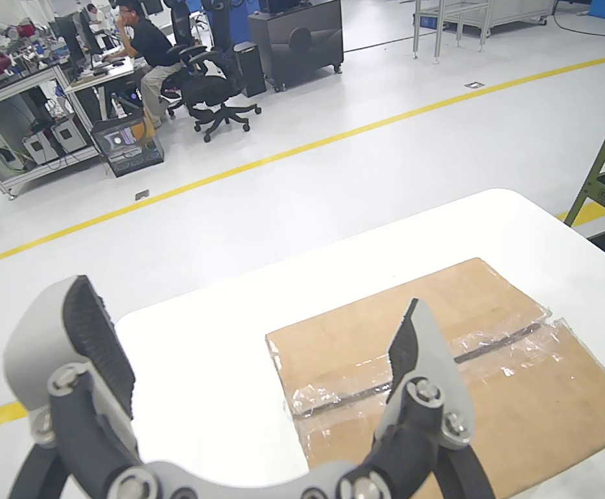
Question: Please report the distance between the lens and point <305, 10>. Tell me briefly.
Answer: 9 feet or so.

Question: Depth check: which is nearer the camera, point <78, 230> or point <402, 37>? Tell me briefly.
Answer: Point <78, 230> is nearer.

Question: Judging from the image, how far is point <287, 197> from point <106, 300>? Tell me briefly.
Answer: My estimate is 4 feet.

